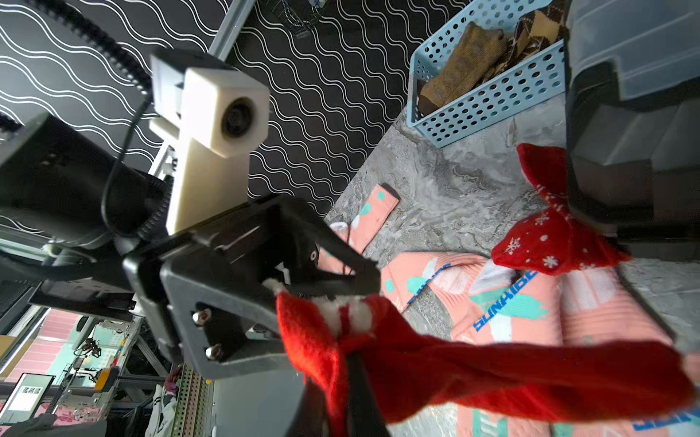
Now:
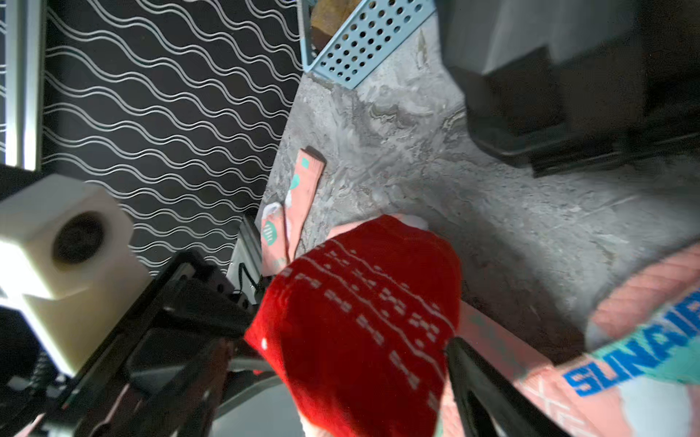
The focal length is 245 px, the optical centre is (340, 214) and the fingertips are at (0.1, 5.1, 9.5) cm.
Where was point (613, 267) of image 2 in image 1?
[677, 345]
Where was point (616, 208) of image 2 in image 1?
[682, 295]
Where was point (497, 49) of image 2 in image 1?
[617, 153]
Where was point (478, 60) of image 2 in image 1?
[602, 156]
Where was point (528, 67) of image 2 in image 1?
[634, 169]
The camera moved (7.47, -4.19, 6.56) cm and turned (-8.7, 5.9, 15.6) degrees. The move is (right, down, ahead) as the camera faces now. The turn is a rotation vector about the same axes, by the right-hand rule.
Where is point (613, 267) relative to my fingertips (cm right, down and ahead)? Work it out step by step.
Same point in image 1: (677, 345)
Lens distortion: small, but non-square pixels can throw off triangulation
Depth ≈ 16.6 cm
Right of the camera ≈ 18.6 cm
Down from the camera ≈ 3.4 cm
Offset = (right, down, depth) − fingertips = (18.6, 3.4, 16.6) − (0.1, 5.1, 9.5) = (18.5, -1.7, 7.1) cm
If I closed now, would that point be between the fingertips? no
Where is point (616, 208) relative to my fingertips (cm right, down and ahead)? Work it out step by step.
Same point in image 1: (682, 295)
Lens distortion: small, but non-square pixels can throw off triangulation
Depth ≈ 16.8 cm
Right of the camera = (x − centre x) × depth / focal length = (616 − 340) × 16.8 / 245 = 18.9 cm
Down from the camera = (y − centre y) × depth / focal length = (208 − 214) × 16.8 / 245 = -0.4 cm
Offset = (right, down, depth) − fingertips = (18.9, -0.4, 16.8) − (0.1, 5.1, 9.5) = (18.8, -5.5, 7.3) cm
If I closed now, would that point be between the fingertips? no
